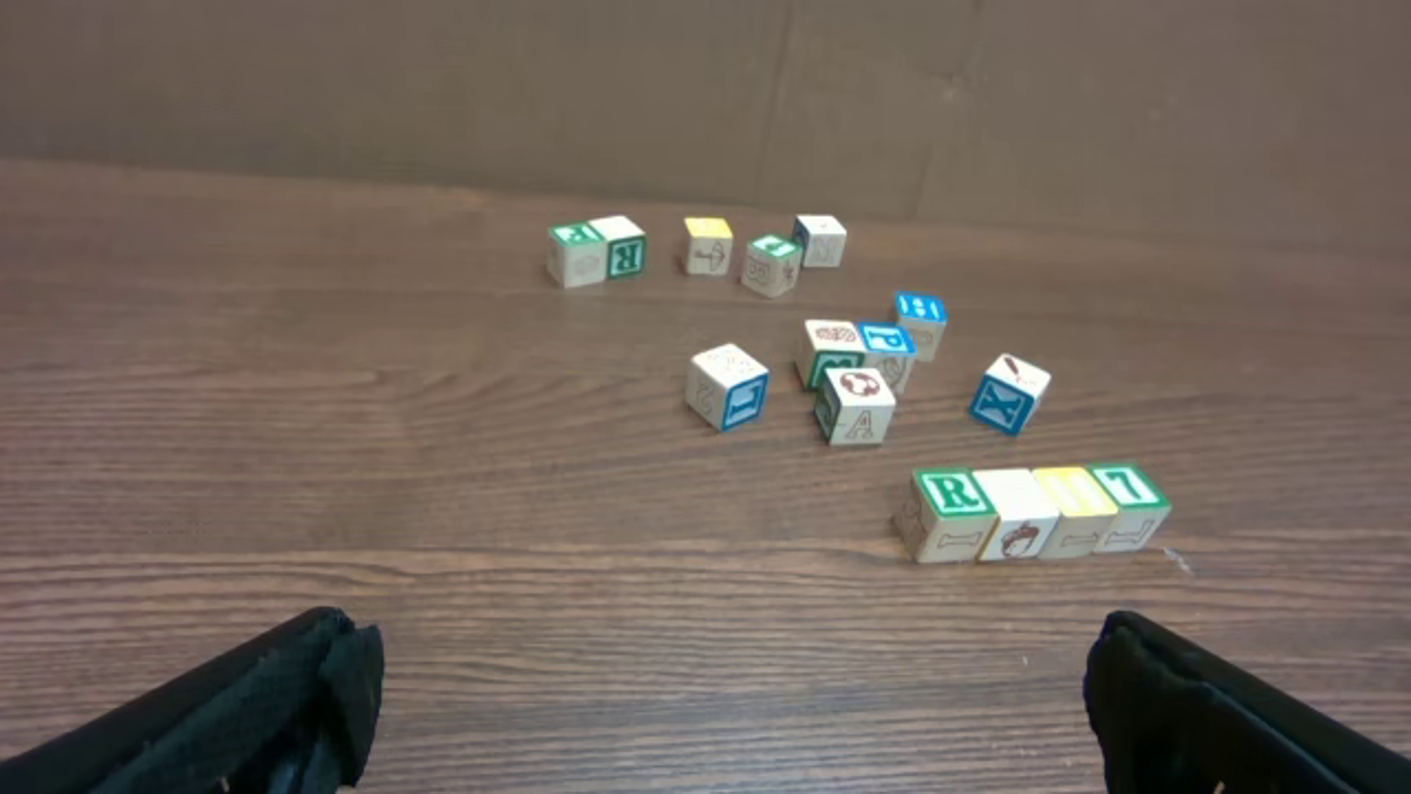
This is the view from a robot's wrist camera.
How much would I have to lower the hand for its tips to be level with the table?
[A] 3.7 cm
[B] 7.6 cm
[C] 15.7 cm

C

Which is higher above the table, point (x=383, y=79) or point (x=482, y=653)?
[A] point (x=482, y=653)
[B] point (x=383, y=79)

B

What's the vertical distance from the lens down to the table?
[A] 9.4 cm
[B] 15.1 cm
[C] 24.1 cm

C

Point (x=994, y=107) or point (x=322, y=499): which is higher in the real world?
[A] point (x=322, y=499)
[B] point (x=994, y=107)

B

